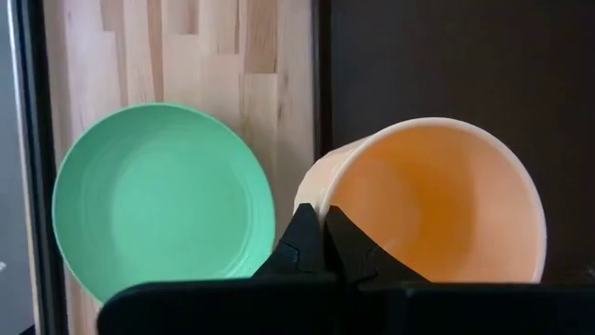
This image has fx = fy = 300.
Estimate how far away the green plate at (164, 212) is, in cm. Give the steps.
Physical size ≈ 24.1 cm
Edge pixels: (53, 215), (265, 178)
Size in pixels = sqrt((265 - 53)^2 + (215 - 178)^2) = 215 px
Depth = focal length * physical size / size in pixels = 300 * 24.1 / 215 = 33.6 cm
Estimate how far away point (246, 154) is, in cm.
31.7
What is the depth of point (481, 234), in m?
0.131
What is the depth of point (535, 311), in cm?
3.5
